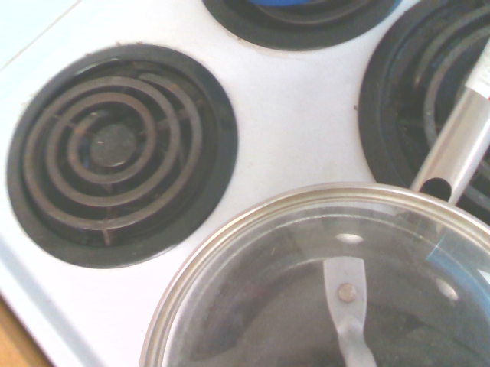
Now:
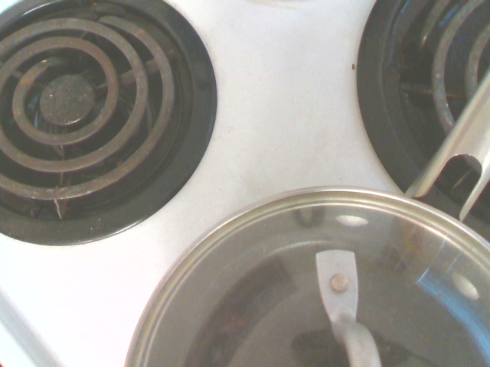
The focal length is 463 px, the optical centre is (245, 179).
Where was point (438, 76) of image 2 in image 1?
[429, 113]
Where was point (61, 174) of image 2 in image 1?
[109, 208]
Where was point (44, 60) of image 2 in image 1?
[94, 113]
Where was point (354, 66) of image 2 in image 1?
[355, 107]
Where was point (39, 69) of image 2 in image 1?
[90, 121]
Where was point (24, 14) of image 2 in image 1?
[76, 73]
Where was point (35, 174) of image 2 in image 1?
[87, 208]
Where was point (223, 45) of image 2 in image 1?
[243, 93]
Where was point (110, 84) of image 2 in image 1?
[149, 131]
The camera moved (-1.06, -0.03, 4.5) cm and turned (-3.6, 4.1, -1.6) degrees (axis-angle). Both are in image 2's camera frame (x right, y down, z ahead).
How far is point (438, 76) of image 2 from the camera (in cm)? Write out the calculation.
Same point in image 1: (429, 113)
Lens distortion: small
Corrected for the turn = (429, 113) rotated by (3.6, -4.1, 1.6) degrees = (395, 90)
Disparity in x = 395 - 438 = -43 px
Pixels from centre = 395 - 245 = 150 px
Depth = (focal length * move right - pixels from centre * move ahead) / disparity = (463 * (-1.06) - 150 * 4.5) / (-43) = (-490.78 - 675) / (-43) = -1165.78 / (-43) = 27.1 cm
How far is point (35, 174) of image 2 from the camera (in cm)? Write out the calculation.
Same point in image 1: (87, 208)
Lens distortion: small
Corrected for the turn = (87, 208) rotated by (3.6, -4.1, 1.6) degrees = (49, 174)
Disparity in x = 49 - 35 = 14 px
Pixels from centre = 49 - 245 = -196 px
Depth = (focal length * move right - pixels from centre * move ahead) / disparity = (463 * (-1.06) - (-196) * 4.5) / 14 = (-490.78 - (-882)) / 14 = 391.22 / 14 = 27.9 cm
